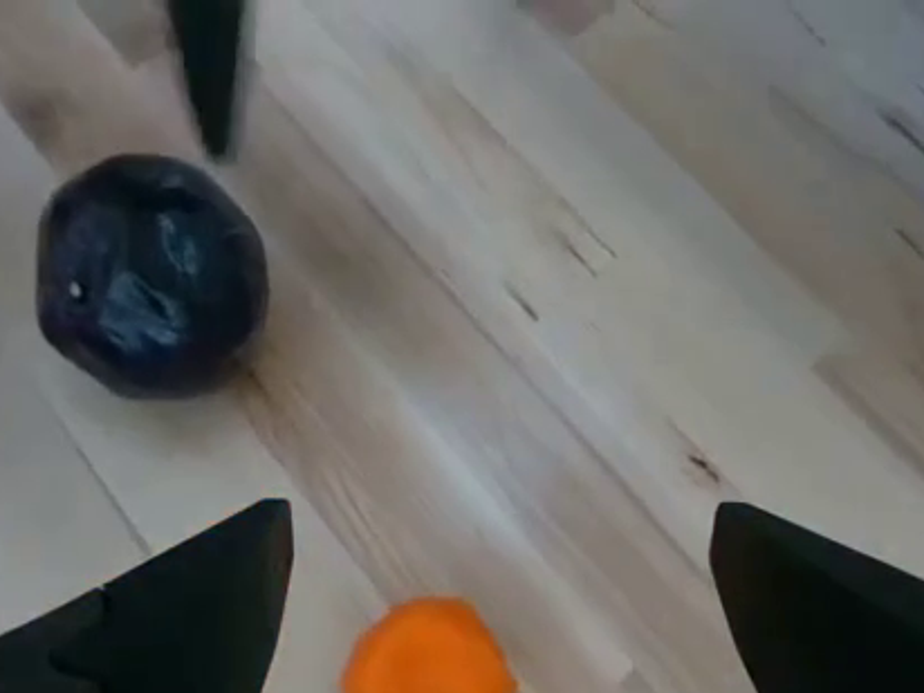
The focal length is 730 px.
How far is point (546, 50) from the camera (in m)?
0.271
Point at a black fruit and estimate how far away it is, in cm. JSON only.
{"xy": [149, 256], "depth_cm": 17.8}
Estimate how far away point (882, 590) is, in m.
0.076
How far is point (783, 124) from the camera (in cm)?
26.8
